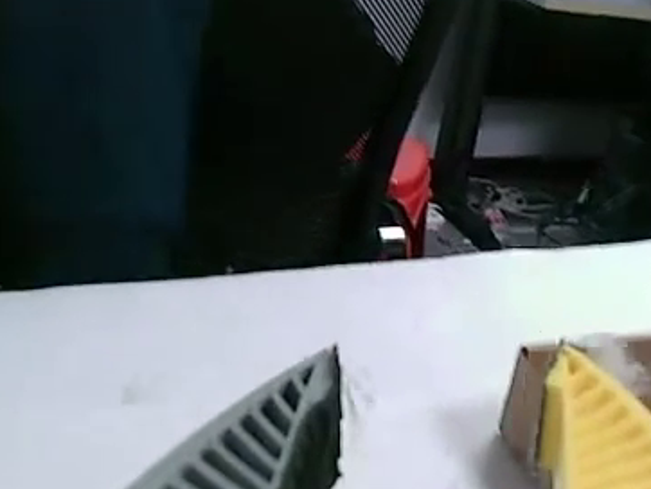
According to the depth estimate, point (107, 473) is 0.312 meters from the camera.
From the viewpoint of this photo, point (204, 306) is 0.412 meters away.
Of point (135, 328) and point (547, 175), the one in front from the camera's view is point (135, 328).
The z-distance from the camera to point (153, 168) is 0.416 meters.
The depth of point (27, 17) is 0.373 meters.
